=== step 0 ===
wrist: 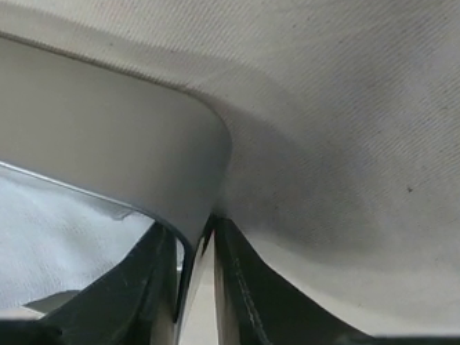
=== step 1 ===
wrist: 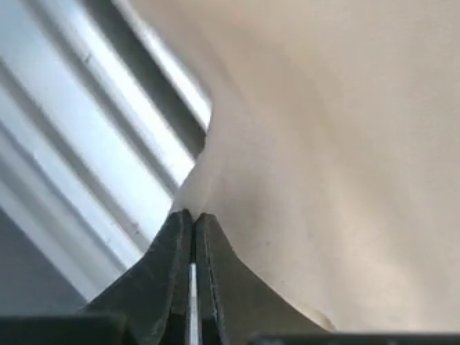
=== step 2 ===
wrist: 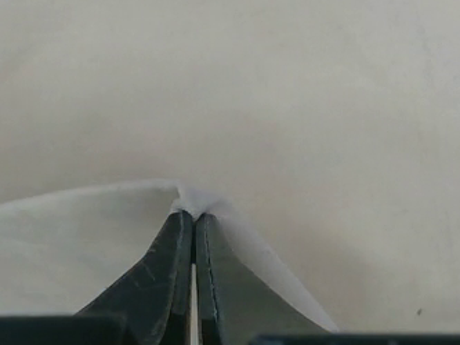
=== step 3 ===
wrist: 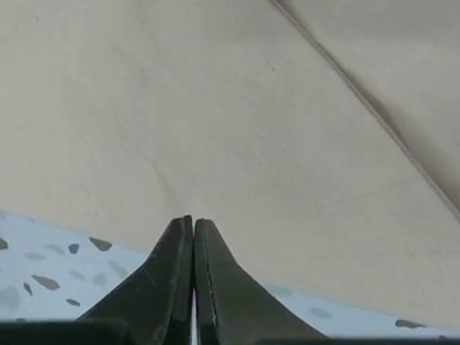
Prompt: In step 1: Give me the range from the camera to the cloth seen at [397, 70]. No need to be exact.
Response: 8 inches

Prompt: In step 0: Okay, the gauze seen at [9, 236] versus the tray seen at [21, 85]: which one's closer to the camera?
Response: The tray

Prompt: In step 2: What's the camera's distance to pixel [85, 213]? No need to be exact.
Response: 12 inches

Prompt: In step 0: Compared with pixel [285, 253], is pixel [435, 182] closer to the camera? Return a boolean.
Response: True

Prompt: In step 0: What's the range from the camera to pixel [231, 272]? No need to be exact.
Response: 4 inches

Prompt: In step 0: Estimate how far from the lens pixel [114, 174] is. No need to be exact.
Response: 4 inches

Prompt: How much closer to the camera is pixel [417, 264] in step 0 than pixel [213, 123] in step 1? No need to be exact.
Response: 2 inches

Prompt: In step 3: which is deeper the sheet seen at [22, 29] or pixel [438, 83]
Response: The sheet seen at [22, 29]

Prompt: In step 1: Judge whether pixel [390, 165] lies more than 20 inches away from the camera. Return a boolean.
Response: False

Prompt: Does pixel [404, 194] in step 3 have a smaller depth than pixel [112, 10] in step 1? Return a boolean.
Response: False

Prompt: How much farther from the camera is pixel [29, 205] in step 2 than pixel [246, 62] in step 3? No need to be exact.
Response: 4 inches

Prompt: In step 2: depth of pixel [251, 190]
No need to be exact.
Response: 12 inches

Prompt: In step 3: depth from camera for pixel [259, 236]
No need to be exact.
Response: 11 inches

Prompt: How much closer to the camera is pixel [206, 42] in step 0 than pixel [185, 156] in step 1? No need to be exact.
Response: 4 inches

